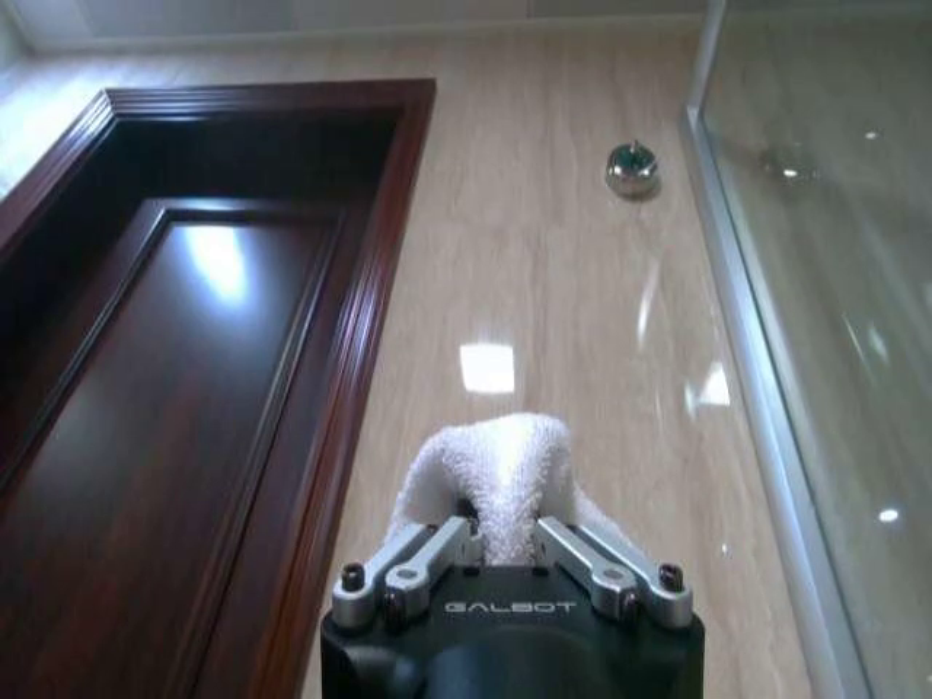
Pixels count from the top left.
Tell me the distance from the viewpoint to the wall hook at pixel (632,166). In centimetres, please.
83.3 centimetres
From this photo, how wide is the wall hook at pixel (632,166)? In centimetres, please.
9.4 centimetres
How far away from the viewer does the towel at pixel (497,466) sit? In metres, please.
0.203 metres
